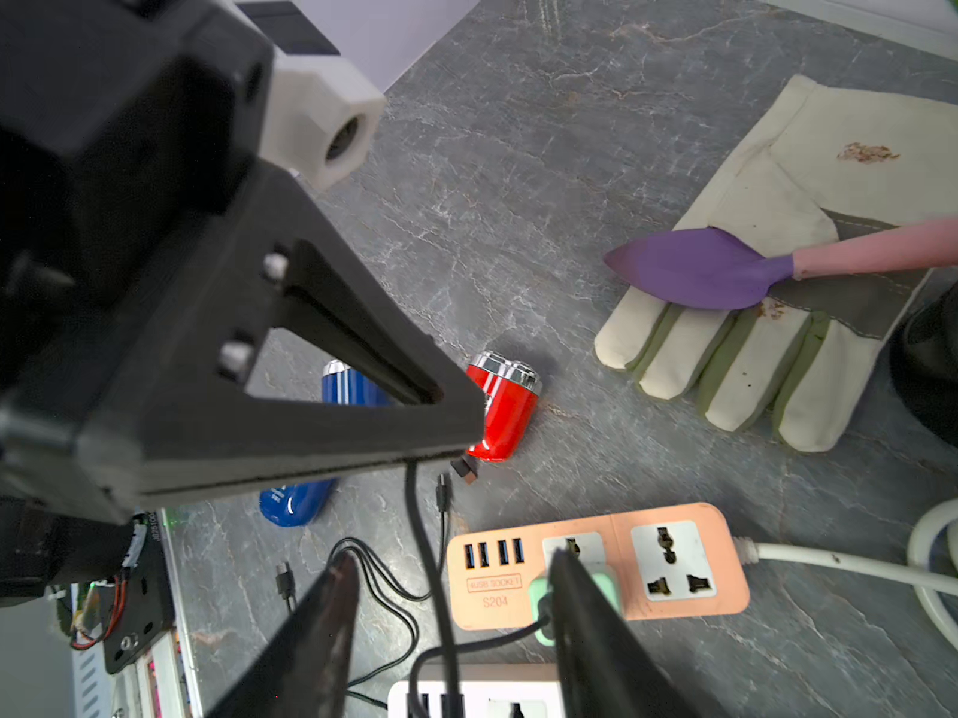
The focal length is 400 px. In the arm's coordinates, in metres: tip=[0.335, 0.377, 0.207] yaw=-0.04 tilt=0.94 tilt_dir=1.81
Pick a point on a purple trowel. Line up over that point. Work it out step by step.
Purple trowel: at (693, 267)
Where the gripper would land: (551, 560)
Error right in the image: about 0.110 m
Error up in the image: about 0.172 m
Image right, in the arm's axes = (cos(yaw), sin(yaw)) = (cos(-0.04), sin(-0.04)) = (0.999, -0.040)
Image up, in the arm's axes = (-sin(yaw), cos(yaw)) = (0.040, 0.999)
Move = error right * image right + error up * image up = 0.110 * (0.999, -0.040) + 0.172 * (0.040, 0.999) = (0.117, 0.167) m
Goal = tip + move = (0.335, 0.377) + (0.117, 0.167) = (0.452, 0.544) m
Length of the move = sqrt(0.117^2 + 0.167^2) = 0.204 m
Lined up before moving (within 0.02 m)? 0.204 >= 0.02, so no
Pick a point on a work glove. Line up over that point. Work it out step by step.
Work glove: at (866, 112)
Where the gripper would land: (551, 560)
Error right in the image: about 0.240 m
Error up in the image: about 0.267 m
Image right, in the arm's axes = (cos(yaw), sin(yaw)) = (cos(-0.04), sin(-0.04)) = (0.999, -0.040)
Image up, in the arm's axes = (-sin(yaw), cos(yaw)) = (0.040, 0.999)
Move = error right * image right + error up * image up = 0.240 * (0.999, -0.040) + 0.267 * (0.040, 0.999) = (0.250, 0.257) m
Goal = tip + move = (0.335, 0.377) + (0.250, 0.257) = (0.585, 0.634) m
Length of the move = sqrt(0.250^2 + 0.257^2) = 0.359 m
Lined up before moving (within 0.02 m)? 0.359 >= 0.02, so no
